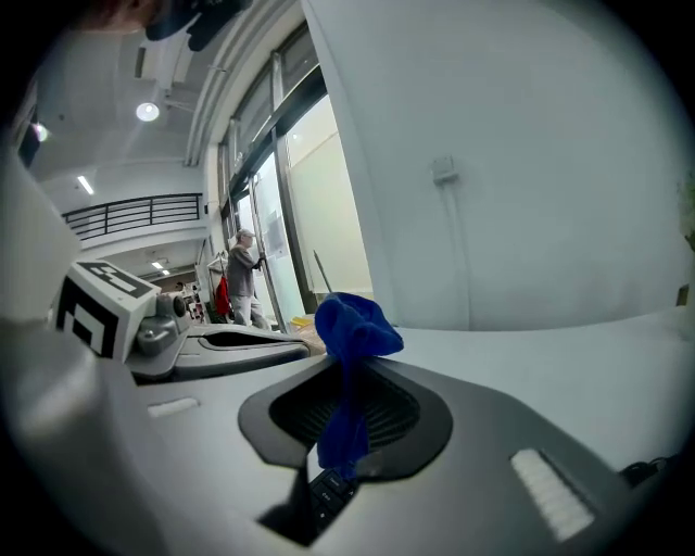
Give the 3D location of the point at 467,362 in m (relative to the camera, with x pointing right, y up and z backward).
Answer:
(0.259, -0.191, -0.287)

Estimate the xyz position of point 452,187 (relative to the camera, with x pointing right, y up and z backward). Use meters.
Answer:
(0.340, 0.290, -0.450)

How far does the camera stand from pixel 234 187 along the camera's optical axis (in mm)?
2180

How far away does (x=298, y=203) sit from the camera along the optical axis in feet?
4.64

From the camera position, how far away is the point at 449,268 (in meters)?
0.52

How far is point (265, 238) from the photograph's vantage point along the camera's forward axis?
1.89m

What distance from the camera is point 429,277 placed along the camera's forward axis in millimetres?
563

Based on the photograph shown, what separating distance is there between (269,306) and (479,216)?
2.49m

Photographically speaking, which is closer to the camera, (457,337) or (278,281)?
(457,337)

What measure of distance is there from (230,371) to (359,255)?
1058 mm

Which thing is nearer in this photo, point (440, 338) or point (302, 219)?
point (440, 338)

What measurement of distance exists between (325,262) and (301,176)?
82.1 centimetres

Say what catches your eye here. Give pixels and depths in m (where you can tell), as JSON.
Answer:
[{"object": "cloth", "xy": [353, 332], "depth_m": 0.104}, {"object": "person", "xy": [240, 278]}]

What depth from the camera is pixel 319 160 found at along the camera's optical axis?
3.797 ft

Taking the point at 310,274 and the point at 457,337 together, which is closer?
the point at 457,337

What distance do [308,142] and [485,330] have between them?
1779 mm

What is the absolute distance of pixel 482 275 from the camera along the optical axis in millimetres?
449

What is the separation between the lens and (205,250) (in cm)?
353.4
